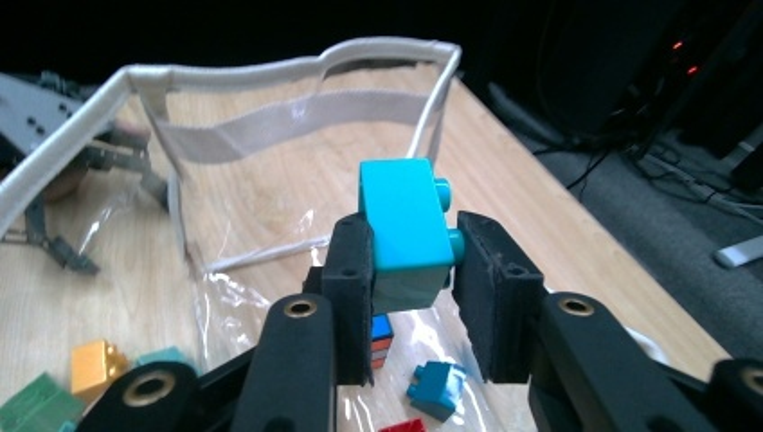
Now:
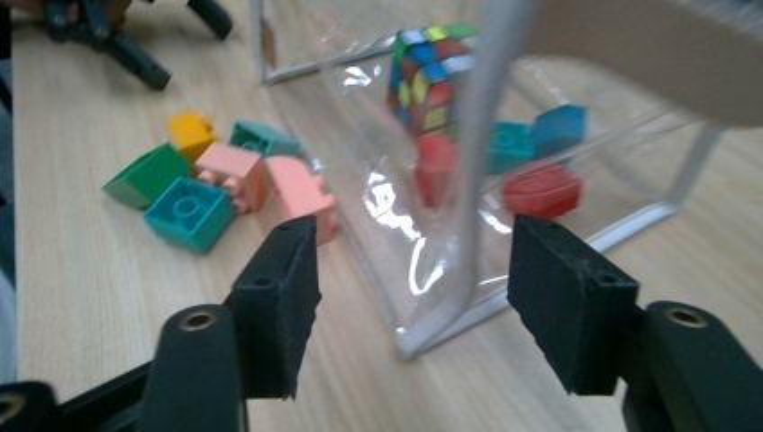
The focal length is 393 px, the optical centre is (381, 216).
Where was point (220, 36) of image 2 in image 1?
[165, 208]
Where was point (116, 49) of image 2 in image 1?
[49, 248]
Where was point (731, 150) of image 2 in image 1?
hidden
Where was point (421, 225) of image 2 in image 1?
out of view
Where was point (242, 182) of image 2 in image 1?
out of view
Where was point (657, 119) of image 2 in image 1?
hidden
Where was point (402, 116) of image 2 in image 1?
hidden
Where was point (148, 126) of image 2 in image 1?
[67, 322]
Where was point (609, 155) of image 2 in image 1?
[491, 403]
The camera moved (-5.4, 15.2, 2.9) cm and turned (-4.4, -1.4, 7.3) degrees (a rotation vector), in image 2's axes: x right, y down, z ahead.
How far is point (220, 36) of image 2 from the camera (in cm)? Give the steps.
In image 1: (165, 208)
Lens distortion: small
With the camera's turn undone = (165, 208) rotated by (4.4, 1.4, -7.3) degrees = (176, 205)
Shift in y = 205 - 36 = 169 px
Pixels from centre = 205 - 216 = -11 px
Depth = (focal length × move down - pixels from centre × move ahead) / shift = (393 × 15.2 - (-11) × 2.9) / 169 = (5973.6 - (-31.9)) / 169 = 6005.5 / 169 = 35.5 cm
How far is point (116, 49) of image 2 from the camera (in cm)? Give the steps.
In image 1: (49, 248)
Lens distortion: small
With the camera's turn undone = (49, 248) rotated by (4.4, 1.4, -7.3) degrees = (72, 258)
Shift in y = 258 - 49 = 209 px
Pixels from centre = 258 - 216 = 42 px
Depth = (focal length × move down - pixels from centre × move ahead) / shift = (393 × 15.2 - 42 × 2.9) / 209 = (5973.6 - 121.8) / 209 = 5851.8 / 209 = 28.0 cm
